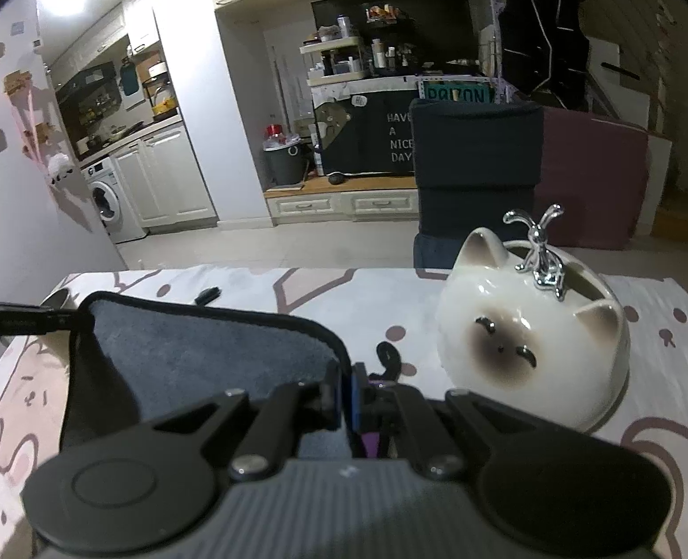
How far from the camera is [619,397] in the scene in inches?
7.87

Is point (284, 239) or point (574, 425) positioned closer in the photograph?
point (574, 425)

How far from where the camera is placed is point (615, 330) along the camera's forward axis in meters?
0.142

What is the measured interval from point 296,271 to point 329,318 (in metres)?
0.102

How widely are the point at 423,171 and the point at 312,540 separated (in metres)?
0.934

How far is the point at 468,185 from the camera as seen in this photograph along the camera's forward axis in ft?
2.883

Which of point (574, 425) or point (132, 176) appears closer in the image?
point (574, 425)

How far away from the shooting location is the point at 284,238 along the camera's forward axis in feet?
6.627

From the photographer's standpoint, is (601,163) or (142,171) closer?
(601,163)

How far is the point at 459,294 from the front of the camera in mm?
230

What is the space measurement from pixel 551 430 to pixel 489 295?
0.504 feet

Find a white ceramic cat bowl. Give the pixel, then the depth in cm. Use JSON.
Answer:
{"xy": [533, 339], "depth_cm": 17.4}

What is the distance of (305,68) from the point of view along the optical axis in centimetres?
186.9

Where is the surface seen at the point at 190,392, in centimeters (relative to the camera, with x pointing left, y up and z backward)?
(9.6, -7.0, -18.1)

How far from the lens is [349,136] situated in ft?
5.844

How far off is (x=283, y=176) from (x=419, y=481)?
2.111 meters

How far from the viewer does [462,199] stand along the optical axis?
0.912 meters

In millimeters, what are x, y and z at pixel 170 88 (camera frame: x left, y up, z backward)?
(1302, 1455, -1925)

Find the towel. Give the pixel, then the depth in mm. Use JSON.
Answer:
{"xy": [206, 342], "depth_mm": 189}
